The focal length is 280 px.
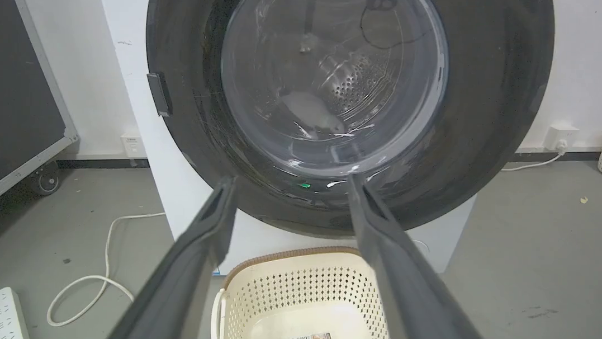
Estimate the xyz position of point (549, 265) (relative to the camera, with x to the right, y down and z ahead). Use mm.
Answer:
(647, 252, 690)

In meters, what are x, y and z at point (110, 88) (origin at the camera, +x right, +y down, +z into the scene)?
(-0.699, -0.297, 0.966)

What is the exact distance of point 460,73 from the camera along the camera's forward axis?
14.49 inches

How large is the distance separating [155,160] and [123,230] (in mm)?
505

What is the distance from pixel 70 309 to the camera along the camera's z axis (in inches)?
23.95

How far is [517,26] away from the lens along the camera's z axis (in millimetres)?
296

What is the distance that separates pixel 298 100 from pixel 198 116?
16.4 centimetres

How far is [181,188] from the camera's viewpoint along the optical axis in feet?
1.68

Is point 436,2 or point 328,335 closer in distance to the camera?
point 436,2

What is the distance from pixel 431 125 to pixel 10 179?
3.876 ft

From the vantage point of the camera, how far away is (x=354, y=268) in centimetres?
55.9

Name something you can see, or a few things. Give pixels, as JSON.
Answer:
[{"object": "wall", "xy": [600, 55]}]

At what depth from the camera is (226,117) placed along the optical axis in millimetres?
434

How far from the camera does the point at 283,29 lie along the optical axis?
0.40 meters

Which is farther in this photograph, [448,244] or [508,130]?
[448,244]

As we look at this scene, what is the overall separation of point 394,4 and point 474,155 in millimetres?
242

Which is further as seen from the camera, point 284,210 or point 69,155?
point 69,155

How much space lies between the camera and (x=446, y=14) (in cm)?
34.3
